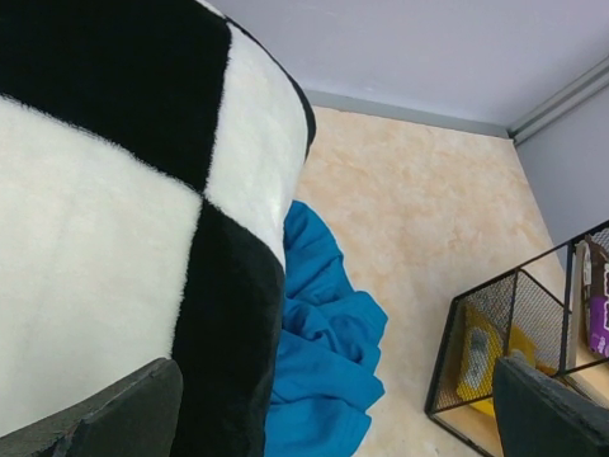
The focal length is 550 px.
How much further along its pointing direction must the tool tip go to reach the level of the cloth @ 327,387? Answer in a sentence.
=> The approach depth from the fingertips to the cloth @ 327,387 is about 14.9 cm.
